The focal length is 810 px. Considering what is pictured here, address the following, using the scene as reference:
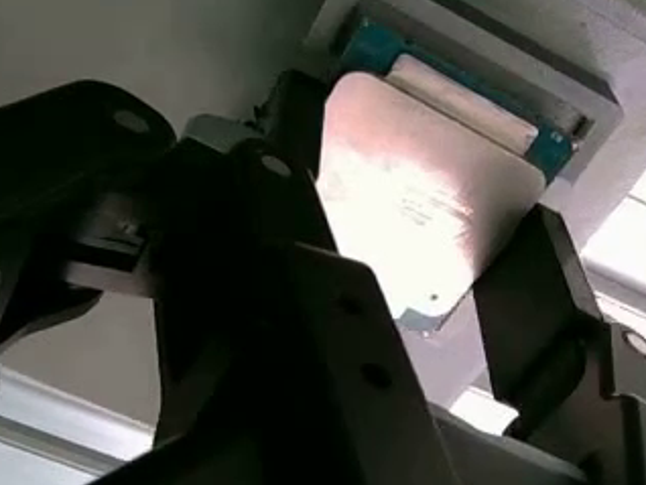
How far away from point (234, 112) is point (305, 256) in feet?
0.266

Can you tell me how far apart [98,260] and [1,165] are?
0.061 ft

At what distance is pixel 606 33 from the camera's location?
0.486ft

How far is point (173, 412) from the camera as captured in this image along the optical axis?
3.81 inches

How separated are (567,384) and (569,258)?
0.026 metres

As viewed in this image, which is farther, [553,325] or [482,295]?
[482,295]

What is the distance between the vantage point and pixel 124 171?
101mm

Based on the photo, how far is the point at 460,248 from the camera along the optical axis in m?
0.151

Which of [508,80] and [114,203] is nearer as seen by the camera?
[114,203]

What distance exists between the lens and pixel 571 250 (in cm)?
13.9

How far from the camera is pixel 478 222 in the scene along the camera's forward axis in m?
0.147

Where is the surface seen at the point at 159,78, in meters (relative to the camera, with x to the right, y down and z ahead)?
(-0.033, -0.033, 0.162)

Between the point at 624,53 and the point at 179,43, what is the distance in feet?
0.281

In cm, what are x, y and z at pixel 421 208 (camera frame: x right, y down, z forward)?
(1.8, -0.6, 14.6)

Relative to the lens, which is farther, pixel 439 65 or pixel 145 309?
pixel 145 309

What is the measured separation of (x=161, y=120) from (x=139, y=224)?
0.051 ft

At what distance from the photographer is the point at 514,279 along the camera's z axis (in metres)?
0.144

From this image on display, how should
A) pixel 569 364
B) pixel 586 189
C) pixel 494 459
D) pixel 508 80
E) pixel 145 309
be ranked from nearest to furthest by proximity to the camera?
1. pixel 494 459
2. pixel 569 364
3. pixel 508 80
4. pixel 586 189
5. pixel 145 309

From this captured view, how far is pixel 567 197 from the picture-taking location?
6.60 inches

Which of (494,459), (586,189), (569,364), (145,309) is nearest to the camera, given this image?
(494,459)

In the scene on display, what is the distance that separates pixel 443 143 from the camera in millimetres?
139

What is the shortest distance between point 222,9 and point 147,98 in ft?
0.082

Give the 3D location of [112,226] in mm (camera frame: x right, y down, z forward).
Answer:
(-27, -2, 104)
